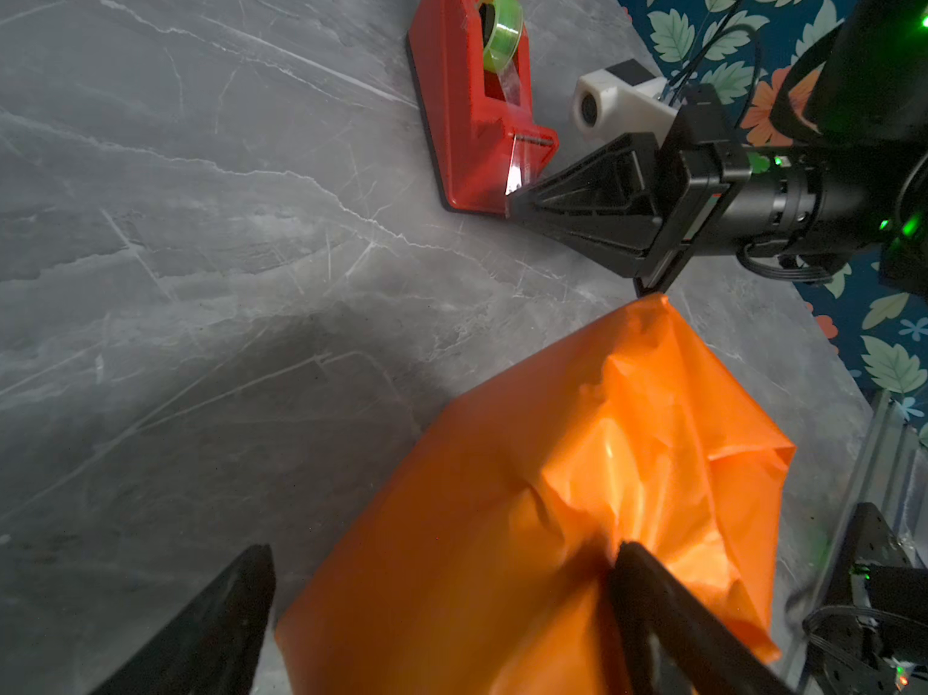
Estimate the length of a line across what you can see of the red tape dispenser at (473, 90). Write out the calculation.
True size ≈ 7.6 cm
Endpoints: (420, 104), (529, 77)
Size in the image = √((529 - 420)² + (104 - 77)²) = 112 px
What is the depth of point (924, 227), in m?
0.193
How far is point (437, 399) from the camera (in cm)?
22.5
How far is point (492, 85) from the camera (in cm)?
27.4
